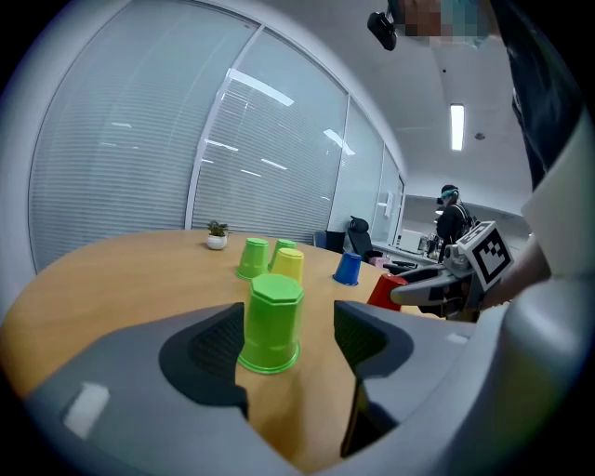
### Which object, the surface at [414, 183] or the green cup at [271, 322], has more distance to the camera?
the surface at [414, 183]

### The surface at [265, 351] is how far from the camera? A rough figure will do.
97 millimetres

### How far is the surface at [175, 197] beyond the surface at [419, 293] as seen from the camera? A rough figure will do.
408 millimetres

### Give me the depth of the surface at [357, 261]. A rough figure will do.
341 millimetres

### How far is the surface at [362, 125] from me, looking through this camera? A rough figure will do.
1375 millimetres

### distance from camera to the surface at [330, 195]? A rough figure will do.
1241 millimetres

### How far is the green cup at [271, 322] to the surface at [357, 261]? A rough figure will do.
304 millimetres

